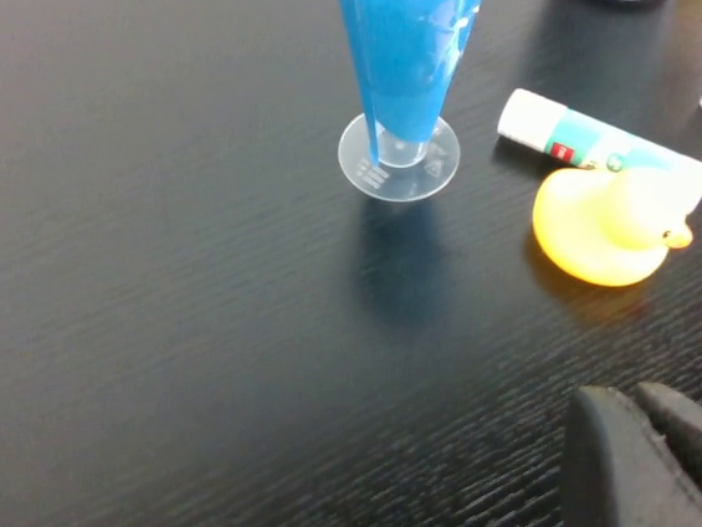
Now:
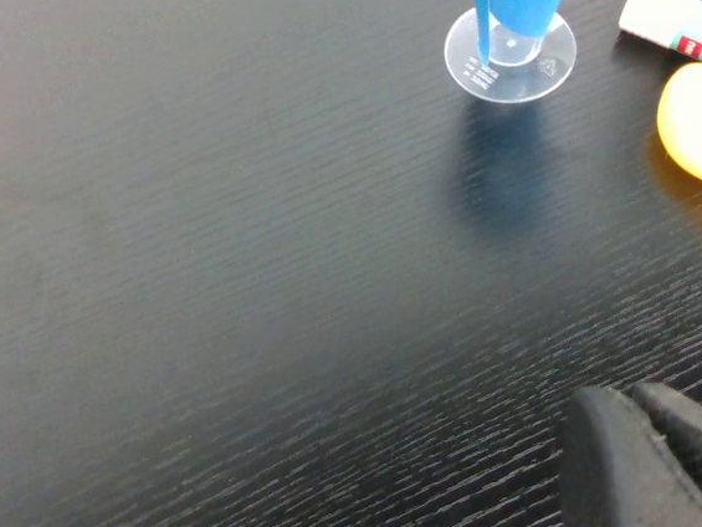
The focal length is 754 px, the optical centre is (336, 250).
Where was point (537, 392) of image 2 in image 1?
[427, 488]
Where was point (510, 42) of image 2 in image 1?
[398, 145]
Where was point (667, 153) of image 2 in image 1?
[543, 251]
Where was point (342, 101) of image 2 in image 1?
[240, 198]
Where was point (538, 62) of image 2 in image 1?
[425, 164]
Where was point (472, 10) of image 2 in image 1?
[362, 115]
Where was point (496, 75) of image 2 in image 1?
[386, 175]
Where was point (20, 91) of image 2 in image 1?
out of view
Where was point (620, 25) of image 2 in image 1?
[498, 131]
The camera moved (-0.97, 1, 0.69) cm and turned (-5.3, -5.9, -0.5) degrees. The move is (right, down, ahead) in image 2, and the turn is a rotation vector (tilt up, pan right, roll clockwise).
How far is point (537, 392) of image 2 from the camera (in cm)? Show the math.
Match in image 1: (427, 488)
Lens distortion: small
Without the rotation = (427, 488) rotated by (5.3, 5.9, 0.5) degrees = (502, 418)
Shift in x = 502 - 537 = -35 px
Pixels from centre = 502 - 336 = 166 px
Depth = (focal length · move right - pixels from centre · move ahead) / shift = (754 · (-0.97) - 166 · 0.69) / (-35) = (-731.38 - 114.54) / (-35) = -845.92 / (-35) = 24.2 cm
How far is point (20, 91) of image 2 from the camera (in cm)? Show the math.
Match in image 1: out of view, so can't triangulate
Estimated depth ≈ 33.4 cm
